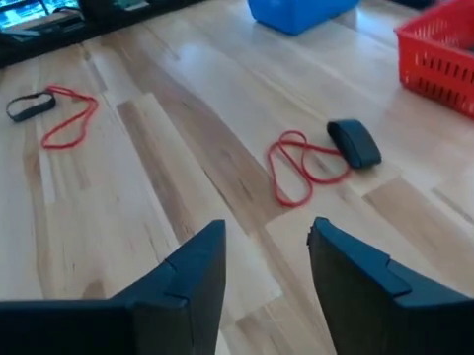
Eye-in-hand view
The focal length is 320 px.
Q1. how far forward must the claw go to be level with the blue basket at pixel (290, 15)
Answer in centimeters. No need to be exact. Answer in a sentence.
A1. Along the gripper's pointing direction, the blue basket at pixel (290, 15) lies ahead of the fingertips by 35 cm.

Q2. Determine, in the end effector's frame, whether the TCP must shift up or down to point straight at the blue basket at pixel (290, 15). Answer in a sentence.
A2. To aim directly at the blue basket at pixel (290, 15), the end effector must shift, in its own frame, up.

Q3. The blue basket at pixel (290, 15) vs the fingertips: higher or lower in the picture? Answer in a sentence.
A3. In the picture, the blue basket at pixel (290, 15) appears higher than the fingertips.

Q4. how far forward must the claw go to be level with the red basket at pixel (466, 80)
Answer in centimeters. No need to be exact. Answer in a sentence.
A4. Along the gripper's pointing direction, the red basket at pixel (466, 80) lies ahead of the fingertips by 17 cm.

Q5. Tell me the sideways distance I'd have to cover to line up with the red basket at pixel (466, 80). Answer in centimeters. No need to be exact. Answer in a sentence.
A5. Seen from the wrist camera, the red basket at pixel (466, 80) is offset from the fingertips by 17 cm to the right.

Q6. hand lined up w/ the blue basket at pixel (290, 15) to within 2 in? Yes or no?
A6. no

